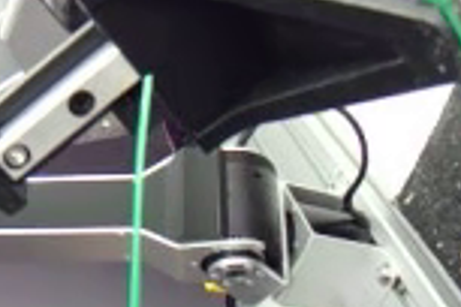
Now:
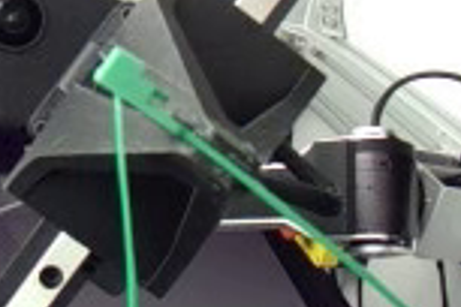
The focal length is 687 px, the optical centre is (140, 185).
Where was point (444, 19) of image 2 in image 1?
hidden
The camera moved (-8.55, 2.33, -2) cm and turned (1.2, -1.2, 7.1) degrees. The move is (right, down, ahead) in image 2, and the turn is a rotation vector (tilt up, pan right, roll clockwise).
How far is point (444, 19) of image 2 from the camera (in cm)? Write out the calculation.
Same point in image 1: hidden, so can't triangulate
Depth by eye ≈ 56.8 cm
